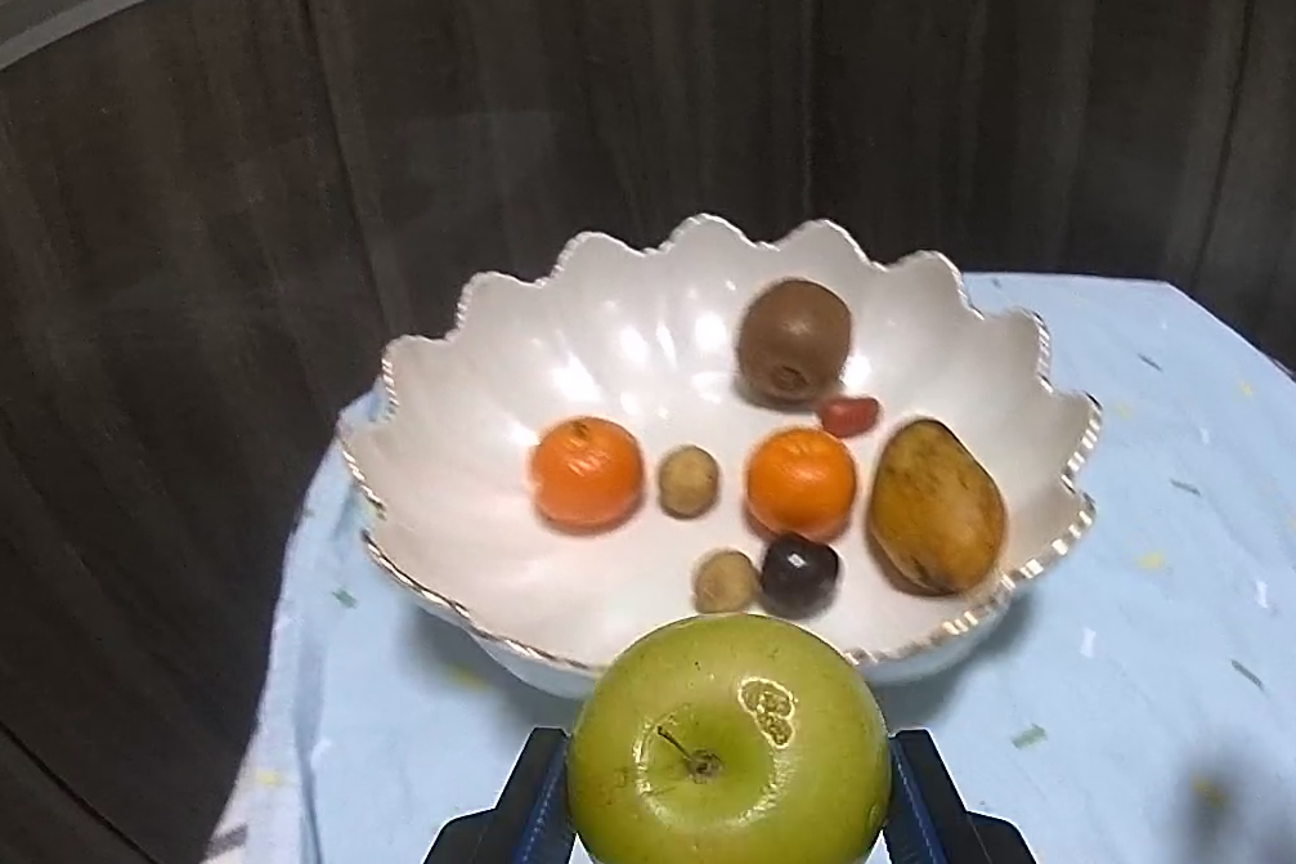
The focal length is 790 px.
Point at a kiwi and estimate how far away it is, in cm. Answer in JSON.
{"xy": [794, 341], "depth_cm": 34.6}
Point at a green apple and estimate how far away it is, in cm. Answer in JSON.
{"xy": [730, 773], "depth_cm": 9.8}
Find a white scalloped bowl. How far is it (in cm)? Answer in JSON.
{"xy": [467, 393], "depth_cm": 33.5}
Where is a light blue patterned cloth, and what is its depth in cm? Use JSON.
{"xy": [1227, 496], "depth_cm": 33.1}
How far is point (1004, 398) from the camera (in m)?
0.321
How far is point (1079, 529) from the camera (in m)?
0.230
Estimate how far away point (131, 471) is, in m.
0.389
